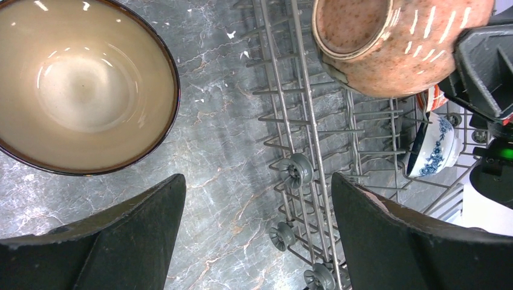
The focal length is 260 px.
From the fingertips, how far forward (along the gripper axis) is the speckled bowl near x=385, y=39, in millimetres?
77 millimetres

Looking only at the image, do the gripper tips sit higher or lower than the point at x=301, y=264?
higher

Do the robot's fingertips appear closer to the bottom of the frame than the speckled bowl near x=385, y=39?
yes

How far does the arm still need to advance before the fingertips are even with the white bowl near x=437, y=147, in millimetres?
164 millimetres

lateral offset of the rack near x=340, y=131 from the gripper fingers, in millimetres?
right: 118 millimetres

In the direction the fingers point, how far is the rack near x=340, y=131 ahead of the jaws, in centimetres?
17.3 centimetres

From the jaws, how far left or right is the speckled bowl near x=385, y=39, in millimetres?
right: 83 millimetres

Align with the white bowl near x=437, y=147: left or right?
right

